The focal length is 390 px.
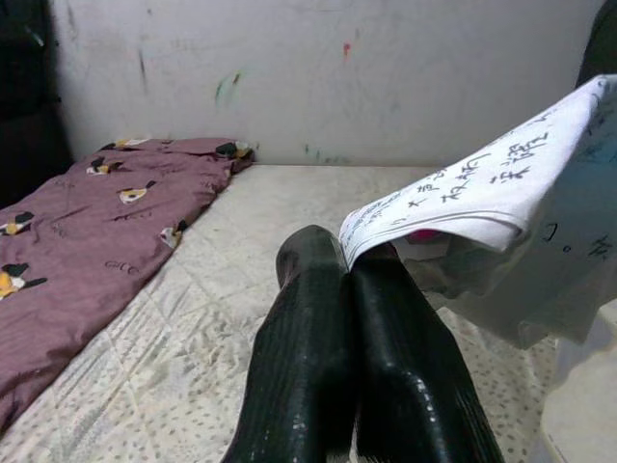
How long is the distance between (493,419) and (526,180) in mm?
549

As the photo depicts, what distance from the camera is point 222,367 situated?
0.603 metres

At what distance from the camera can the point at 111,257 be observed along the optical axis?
0.860 metres

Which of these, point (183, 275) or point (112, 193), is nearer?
point (183, 275)

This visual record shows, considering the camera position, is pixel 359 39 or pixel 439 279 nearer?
pixel 439 279

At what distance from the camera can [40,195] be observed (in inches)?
45.76

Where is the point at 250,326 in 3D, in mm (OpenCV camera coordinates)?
(-97, 167, 677)

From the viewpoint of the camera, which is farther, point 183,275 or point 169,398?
point 183,275

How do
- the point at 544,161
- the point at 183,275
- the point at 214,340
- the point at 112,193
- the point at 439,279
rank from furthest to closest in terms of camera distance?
the point at 112,193, the point at 183,275, the point at 214,340, the point at 439,279, the point at 544,161

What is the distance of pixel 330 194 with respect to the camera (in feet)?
3.731

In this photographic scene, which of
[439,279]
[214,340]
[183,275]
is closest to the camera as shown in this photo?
[439,279]

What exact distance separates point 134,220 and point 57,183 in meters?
0.432

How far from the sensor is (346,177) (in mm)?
1248

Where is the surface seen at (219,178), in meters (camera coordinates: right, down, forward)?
(-0.267, -0.155, 1.209)

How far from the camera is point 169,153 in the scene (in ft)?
4.350

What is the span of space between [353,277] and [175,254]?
2.876 feet

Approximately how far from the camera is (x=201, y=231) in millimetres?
983

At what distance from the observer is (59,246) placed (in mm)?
917

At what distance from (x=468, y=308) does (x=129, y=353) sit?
646 millimetres

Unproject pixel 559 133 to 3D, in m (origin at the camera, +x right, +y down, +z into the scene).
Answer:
(0.049, -0.018, 0.075)

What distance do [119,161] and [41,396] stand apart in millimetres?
914

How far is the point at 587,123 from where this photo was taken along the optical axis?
75mm

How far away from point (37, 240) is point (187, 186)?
0.391 metres
